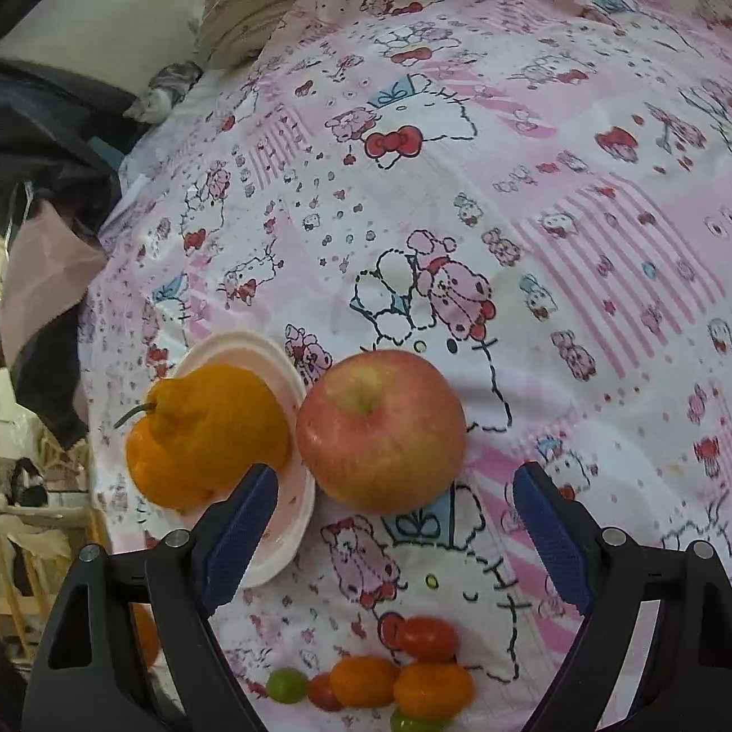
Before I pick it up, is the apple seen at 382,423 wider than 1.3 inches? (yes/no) Yes
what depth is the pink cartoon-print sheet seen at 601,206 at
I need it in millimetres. About 156 millimetres
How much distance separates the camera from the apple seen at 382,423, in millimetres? About 141 millimetres
